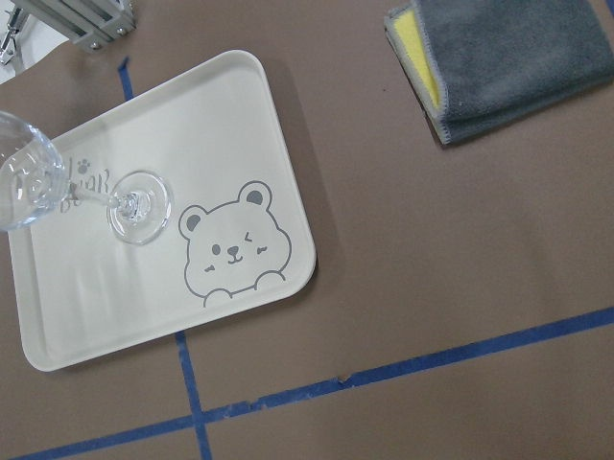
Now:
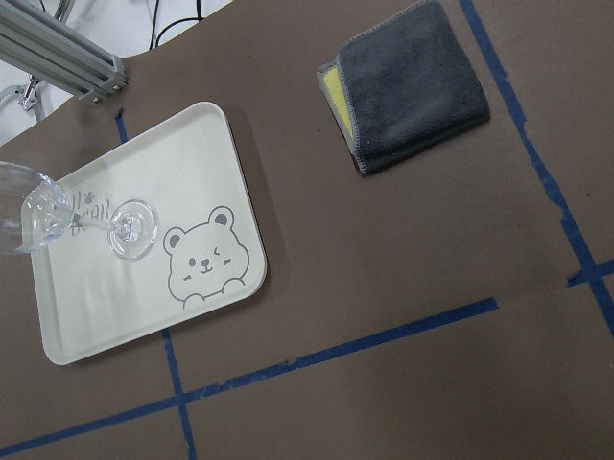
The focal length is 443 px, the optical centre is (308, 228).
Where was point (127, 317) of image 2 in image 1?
[130, 315]
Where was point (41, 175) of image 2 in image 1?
[31, 128]
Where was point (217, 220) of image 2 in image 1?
[249, 199]
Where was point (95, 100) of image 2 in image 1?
[93, 45]
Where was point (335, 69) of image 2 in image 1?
[410, 13]
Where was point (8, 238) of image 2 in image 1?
out of view
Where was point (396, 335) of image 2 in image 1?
[487, 350]
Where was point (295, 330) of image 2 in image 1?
[350, 338]
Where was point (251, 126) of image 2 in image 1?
[295, 82]
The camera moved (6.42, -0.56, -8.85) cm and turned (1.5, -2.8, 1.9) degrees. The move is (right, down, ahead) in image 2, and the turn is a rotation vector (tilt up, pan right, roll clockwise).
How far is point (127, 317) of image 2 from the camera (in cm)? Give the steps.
Match in image 1: (130, 315)
Lens distortion: small
Without the rotation = (130, 315) rotated by (-1.5, 2.8, -1.9) degrees = (157, 331)
Parallax in x = 157 − 127 = 30 px
Pixels from centre = 157 − 308 = -151 px
Depth = (focal length × move right − pixels from centre × move ahead) ÷ parallax = (443 × 6.42 − (-151) × (-8.85)) ÷ 30 = (2844.06 − 1336.35) ÷ 30 = 1507.71 ÷ 30 = 50.3 cm
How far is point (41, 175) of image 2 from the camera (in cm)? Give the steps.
Match in image 1: (31, 128)
Lens distortion: small
Without the rotation = (31, 128) rotated by (-1.5, 2.8, -1.9) degrees = (59, 151)
Parallax in y = 151 − 175 = -24 px
Pixels from centre = 151 − 228 = -77 px
Depth = (focal length × move down − pixels from centre × move ahead) ÷ parallax = (443 × (-0.56) − (-77) × (-8.85)) ÷ (-24) = (-248.08 − 681.45) ÷ (-24) = -929.53 ÷ (-24) = 38.7 cm
